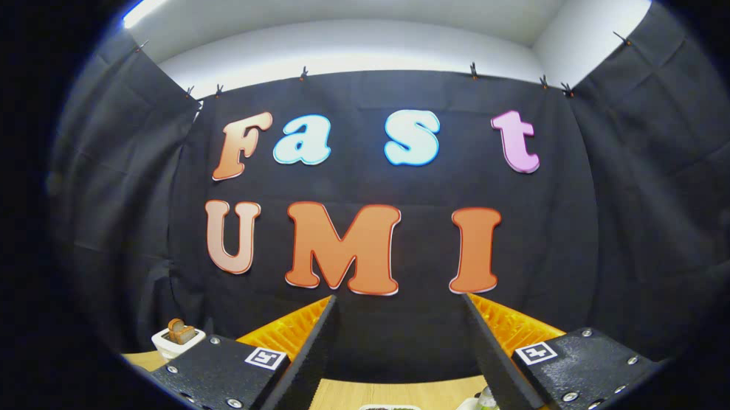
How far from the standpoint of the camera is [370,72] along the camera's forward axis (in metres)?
0.887

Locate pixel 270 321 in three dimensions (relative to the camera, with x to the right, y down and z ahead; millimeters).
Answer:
(-340, 456, 698)

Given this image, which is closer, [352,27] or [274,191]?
[274,191]

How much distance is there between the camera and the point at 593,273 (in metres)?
0.543

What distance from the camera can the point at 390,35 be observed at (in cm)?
118.7

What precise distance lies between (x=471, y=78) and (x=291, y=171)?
85.1 centimetres

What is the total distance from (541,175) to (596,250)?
406 millimetres

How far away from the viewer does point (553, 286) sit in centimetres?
57.3

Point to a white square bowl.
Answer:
(176, 341)

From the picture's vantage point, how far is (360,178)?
755mm

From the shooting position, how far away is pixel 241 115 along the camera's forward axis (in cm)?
91.0

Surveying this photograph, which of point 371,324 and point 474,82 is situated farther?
point 474,82

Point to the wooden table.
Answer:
(333, 402)

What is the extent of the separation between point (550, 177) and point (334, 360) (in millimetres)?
1039

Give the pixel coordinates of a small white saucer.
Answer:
(466, 408)

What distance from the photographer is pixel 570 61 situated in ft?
2.914

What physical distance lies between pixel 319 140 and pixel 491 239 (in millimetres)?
684

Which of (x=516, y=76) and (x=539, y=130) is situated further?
(x=516, y=76)

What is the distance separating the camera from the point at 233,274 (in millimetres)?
755

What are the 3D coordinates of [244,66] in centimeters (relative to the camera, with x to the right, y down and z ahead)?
(-79.5, -96.1, 113.3)
